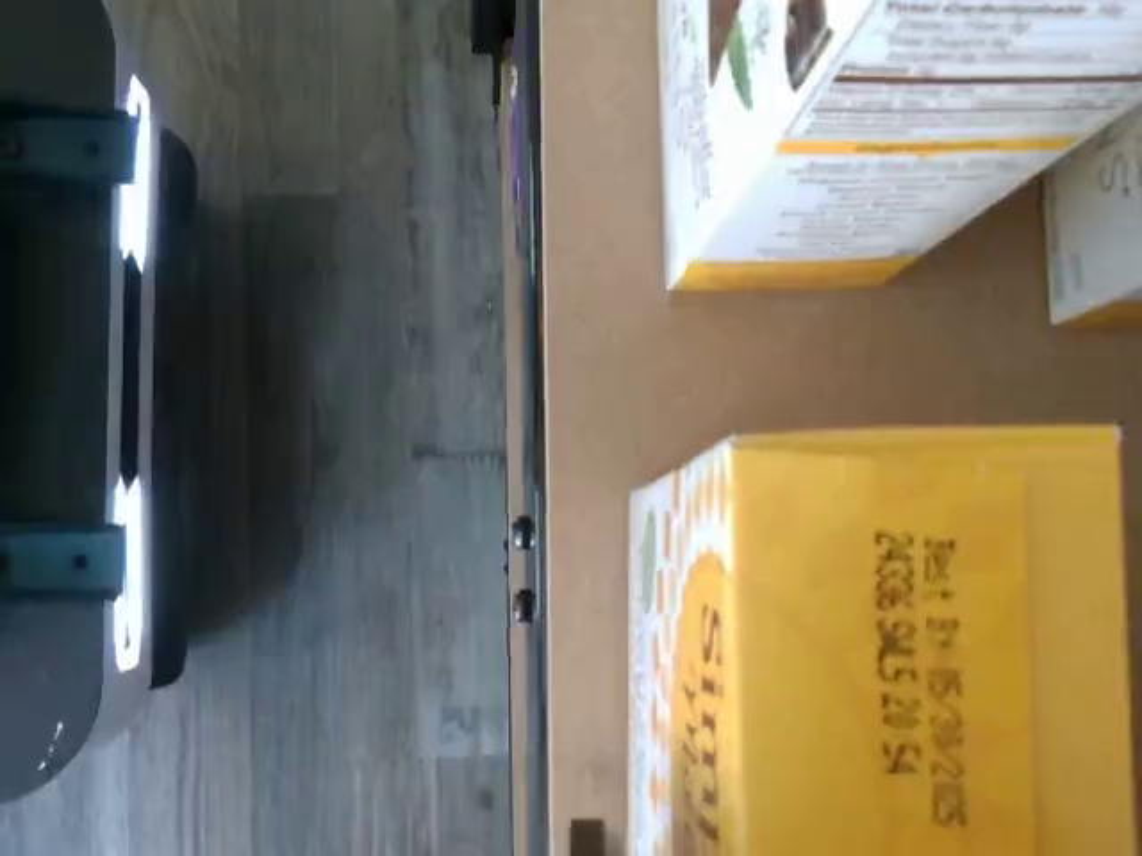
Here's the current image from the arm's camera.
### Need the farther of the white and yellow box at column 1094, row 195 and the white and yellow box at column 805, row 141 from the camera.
The white and yellow box at column 1094, row 195.

